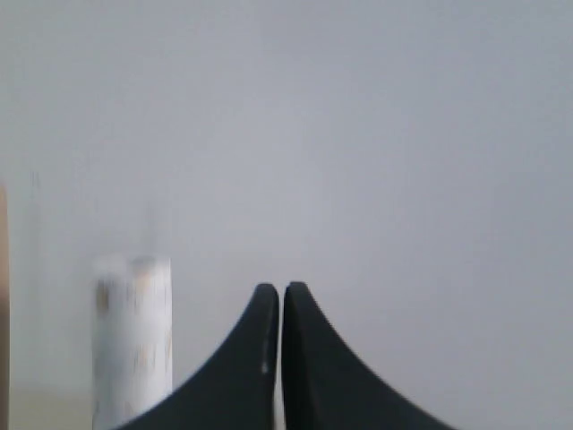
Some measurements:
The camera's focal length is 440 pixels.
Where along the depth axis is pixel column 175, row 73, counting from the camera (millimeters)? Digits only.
625
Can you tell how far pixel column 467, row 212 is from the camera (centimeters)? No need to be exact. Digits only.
60
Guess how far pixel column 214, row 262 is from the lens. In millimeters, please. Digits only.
632
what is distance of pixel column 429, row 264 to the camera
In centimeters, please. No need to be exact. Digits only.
61
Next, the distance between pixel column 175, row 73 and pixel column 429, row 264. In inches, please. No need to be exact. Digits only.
17
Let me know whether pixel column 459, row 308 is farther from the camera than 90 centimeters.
No.
